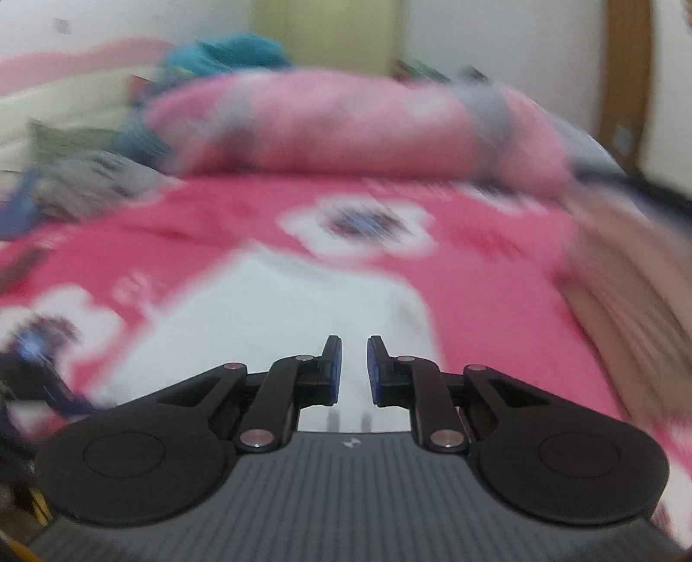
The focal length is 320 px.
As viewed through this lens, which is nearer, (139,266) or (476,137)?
(139,266)

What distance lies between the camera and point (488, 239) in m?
0.458

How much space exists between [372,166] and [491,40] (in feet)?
7.157

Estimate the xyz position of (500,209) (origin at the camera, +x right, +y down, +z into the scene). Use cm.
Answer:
(28.7, -11.2, 56.9)

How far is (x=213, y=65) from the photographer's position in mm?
830

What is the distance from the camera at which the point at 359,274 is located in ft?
0.986

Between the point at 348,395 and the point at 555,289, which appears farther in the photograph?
the point at 555,289

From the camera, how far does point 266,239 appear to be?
42.7 cm

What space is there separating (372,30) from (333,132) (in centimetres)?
176.9

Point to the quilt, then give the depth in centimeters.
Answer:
(346, 126), 65.8 centimeters

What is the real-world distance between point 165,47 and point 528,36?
2487 mm

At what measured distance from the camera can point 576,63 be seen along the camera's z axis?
1683mm

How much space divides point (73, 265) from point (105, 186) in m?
0.301

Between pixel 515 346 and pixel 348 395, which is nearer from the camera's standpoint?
pixel 348 395

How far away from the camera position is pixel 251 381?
84 millimetres

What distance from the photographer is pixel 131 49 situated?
39.66 inches

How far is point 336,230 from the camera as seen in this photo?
17.94 inches

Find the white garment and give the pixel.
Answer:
(277, 320)

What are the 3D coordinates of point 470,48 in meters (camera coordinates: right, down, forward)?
(0.920, -1.688, 1.954)
